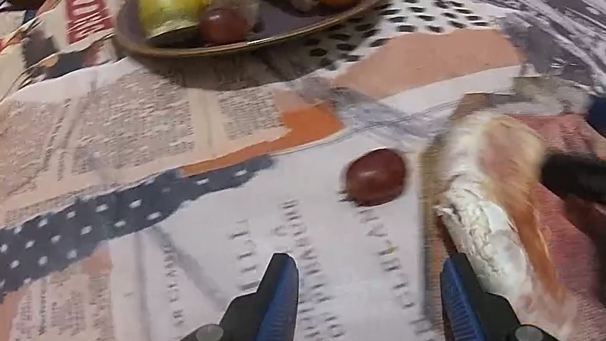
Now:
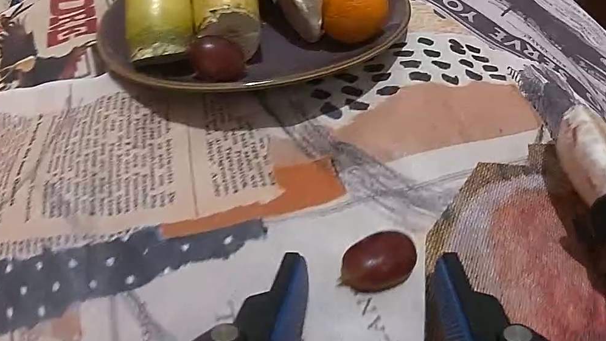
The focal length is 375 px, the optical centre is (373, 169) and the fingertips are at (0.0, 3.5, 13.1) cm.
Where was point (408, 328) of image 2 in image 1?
[408, 234]
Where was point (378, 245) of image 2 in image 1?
[374, 160]
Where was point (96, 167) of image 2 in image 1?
[122, 128]
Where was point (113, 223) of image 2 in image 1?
[139, 171]
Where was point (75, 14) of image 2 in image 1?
[90, 17]
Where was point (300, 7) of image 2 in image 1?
out of view
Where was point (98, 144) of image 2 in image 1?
[123, 110]
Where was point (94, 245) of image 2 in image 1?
[122, 191]
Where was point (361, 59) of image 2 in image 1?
[348, 15]
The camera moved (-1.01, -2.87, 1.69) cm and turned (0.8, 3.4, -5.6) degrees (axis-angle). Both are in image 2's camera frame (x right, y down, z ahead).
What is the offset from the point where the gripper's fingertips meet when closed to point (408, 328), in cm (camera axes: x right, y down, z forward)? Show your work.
Match in image 1: (408, 234)
Lens distortion: too large to triangulate
Estimated depth ≈ 12.2 cm
Right of the camera ≈ 1.2 cm
Down from the camera ≈ 5.6 cm
From the fingertips = (right, down, depth) − fingertips = (1.2, 5.6, 12.2) − (0.0, 3.5, 13.1) = (1.2, 2.1, -0.9) cm
Would closing now pinch that exact spot? maybe
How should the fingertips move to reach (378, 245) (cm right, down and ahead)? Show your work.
Match in image 1: (374, 160)
Lens distortion: small
Without the rotation = (374, 160) rotated by (-0.8, -3.4, 5.6) degrees = (352, 164)
Shift in y = 164 − 245 = -81 px
Pixels from centre = 164 − 169 = -5 px
Depth = (focal length × move down − pixels from centre × move ahead) / shift = (375 × (-2.87) − (-5) × 1.69) / (-81) = (-1076.25 − (-8.45)) / (-81) = -1067.8 / (-81) = 13.2 cm
Right of the camera = (x − centre x) × depth / focal length = (378 − 373) × 13.2 / 375 = 0.2 cm
Down from the camera = (y − centre y) × depth / focal length = (245 − 169) × 13.2 / 375 = 2.7 cm
From the fingertips = (right, down, depth) − fingertips = (0.2, 2.7, 13.2) − (0.0, 3.5, 13.1) = (0.2, -0.8, 0.1) cm
Would closing now pinch that exact spot? yes
